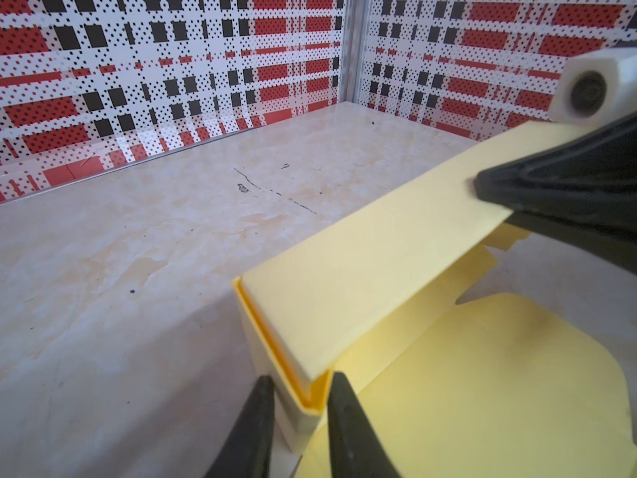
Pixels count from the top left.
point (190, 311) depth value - 20 cm
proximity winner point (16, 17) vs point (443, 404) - point (443, 404)
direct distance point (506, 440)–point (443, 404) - 3 cm
